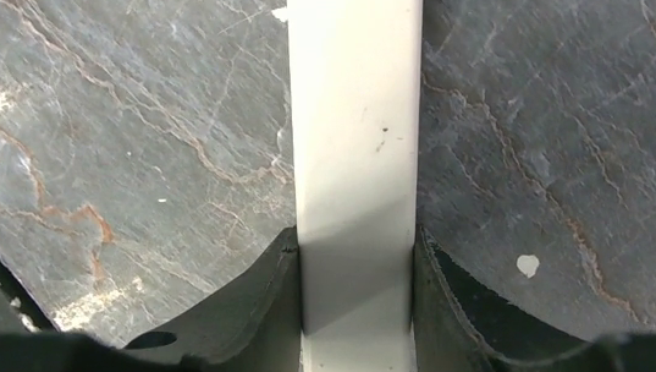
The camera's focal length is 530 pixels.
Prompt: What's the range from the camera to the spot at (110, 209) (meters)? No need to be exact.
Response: 0.17

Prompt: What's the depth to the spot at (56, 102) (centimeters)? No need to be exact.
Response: 16

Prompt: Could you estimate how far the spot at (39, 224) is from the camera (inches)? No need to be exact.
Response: 7

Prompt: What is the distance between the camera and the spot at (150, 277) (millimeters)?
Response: 173

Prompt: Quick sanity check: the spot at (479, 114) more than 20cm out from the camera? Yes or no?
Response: no

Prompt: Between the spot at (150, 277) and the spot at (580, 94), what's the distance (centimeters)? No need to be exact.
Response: 14

